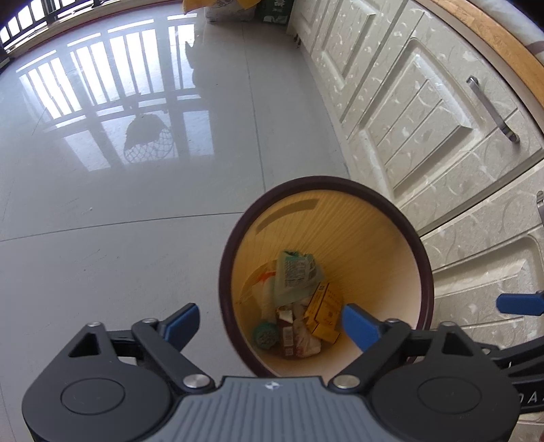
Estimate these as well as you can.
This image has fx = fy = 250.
(1) How far does the spot at x=187, y=225 sit from the spot at x=424, y=156 in m?
Solution: 0.47
(2) How far is the spot at x=302, y=417 to the spot at x=235, y=340 in m?
Solution: 0.18
(3) what is distance of the spot at x=187, y=225 to the camera
I need it in m.
Solution: 0.52
(4) How far is the spot at x=424, y=156 from me, looking through this camera in m?
Solution: 0.33
(5) What distance separates the spot at x=302, y=417 from the camera in m?
Solution: 0.05
(6) Could you estimate how far the spot at x=235, y=340 is from the camera in m?
Solution: 0.22
(7) From where this photo was taken, how far away is the spot at x=333, y=203 in m?
Solution: 0.32
(8) Say the depth of the spot at x=235, y=140. I need it in m.
Solution: 0.60
